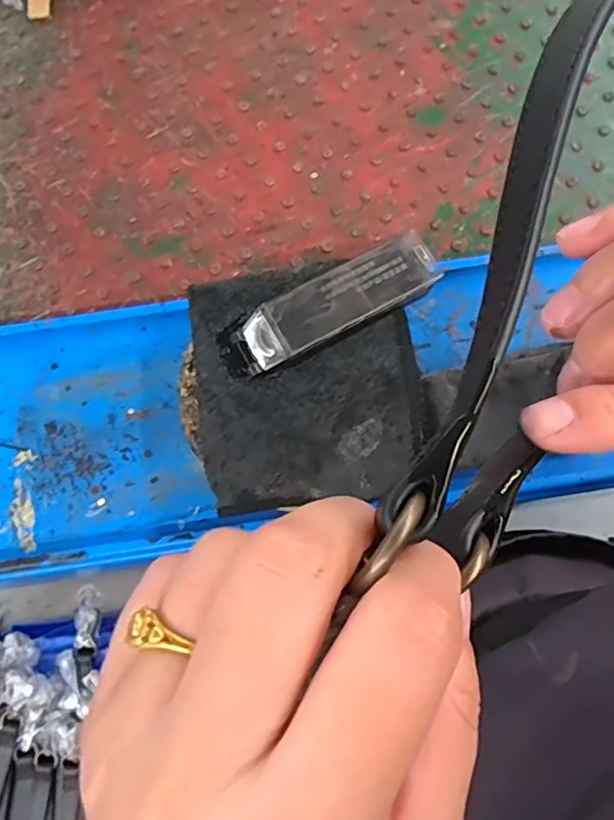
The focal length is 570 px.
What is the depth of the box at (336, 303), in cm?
40.0
